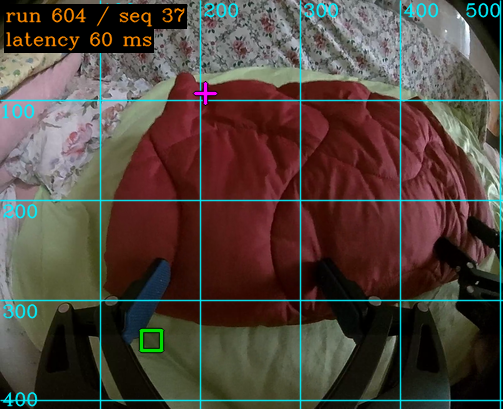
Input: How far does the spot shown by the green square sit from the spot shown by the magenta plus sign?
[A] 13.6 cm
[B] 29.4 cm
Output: B
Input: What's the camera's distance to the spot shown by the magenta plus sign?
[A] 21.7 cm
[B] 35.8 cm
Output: A
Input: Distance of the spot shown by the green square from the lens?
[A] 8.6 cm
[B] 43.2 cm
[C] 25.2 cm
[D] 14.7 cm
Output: D
